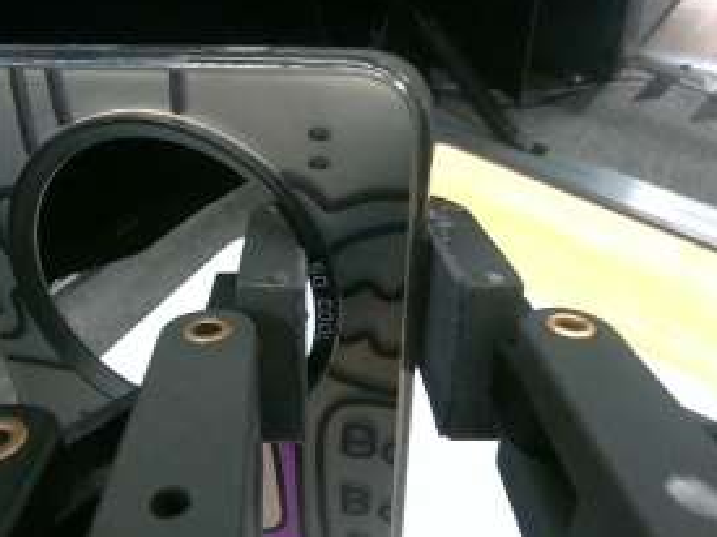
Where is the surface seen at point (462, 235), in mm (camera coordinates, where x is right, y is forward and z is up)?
(17, 94, 5)

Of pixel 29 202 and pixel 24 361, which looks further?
pixel 24 361

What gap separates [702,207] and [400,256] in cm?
133.7

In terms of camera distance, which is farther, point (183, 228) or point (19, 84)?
point (183, 228)

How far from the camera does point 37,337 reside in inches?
4.43

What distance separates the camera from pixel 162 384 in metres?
0.063

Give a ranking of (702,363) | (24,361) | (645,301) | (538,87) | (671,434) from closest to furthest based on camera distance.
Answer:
(671,434) → (24,361) → (702,363) → (645,301) → (538,87)

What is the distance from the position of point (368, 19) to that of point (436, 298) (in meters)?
1.422

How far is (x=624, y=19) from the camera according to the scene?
1.330m

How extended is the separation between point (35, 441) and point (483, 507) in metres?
0.264

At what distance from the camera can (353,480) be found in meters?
0.113

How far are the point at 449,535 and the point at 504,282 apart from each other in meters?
0.235

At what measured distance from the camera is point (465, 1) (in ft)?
4.135

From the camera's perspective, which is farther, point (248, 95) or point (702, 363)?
point (702, 363)

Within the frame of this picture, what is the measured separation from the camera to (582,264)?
0.386 meters

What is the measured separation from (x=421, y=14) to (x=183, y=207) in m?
0.711

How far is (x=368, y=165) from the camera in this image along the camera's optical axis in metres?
0.087

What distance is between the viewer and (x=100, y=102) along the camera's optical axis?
87 mm

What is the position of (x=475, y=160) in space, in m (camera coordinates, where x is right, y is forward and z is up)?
(0.093, 0.462, 0.087)

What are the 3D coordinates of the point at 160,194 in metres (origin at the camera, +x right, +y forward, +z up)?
(-0.428, 1.189, 0.161)

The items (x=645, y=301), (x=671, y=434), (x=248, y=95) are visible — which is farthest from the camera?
(x=645, y=301)

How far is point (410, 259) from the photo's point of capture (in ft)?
0.305

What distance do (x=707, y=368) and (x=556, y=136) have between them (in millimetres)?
1188
